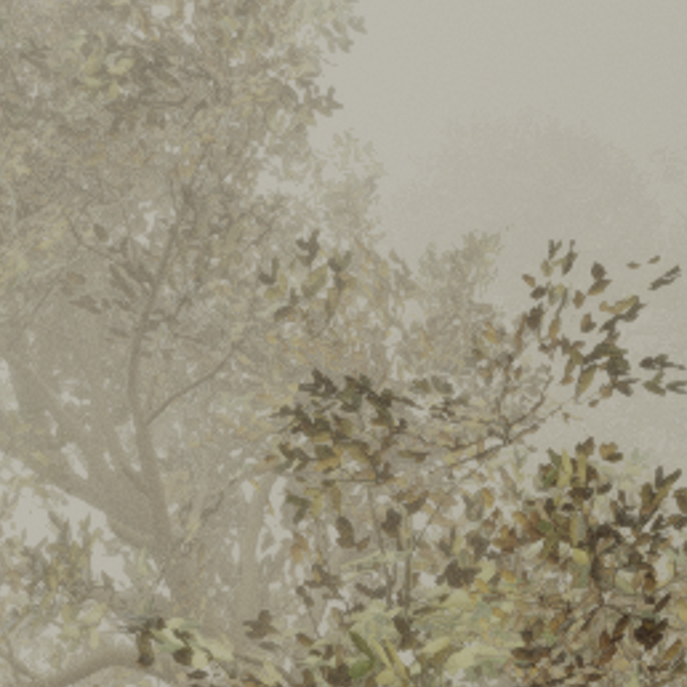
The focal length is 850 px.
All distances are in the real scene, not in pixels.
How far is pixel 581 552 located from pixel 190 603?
4133mm

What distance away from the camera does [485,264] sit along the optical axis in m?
11.6

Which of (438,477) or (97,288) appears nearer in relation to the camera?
(97,288)

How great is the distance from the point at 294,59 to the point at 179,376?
5219mm

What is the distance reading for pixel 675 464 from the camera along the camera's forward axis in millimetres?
34589

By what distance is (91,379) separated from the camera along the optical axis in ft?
28.9

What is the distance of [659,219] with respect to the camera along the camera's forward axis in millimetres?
33938

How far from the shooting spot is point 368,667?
370cm

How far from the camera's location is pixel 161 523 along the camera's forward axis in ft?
26.0

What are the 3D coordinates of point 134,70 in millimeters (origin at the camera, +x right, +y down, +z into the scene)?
(-1521, -1982, 5798)

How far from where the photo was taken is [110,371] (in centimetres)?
978

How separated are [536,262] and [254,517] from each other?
24.1 metres

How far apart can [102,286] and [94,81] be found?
394 cm

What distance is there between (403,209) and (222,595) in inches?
1065

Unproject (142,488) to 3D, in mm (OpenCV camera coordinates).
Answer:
(-1841, 1256, 7680)

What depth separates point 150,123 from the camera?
19.7 ft

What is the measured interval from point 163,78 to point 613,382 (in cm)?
349
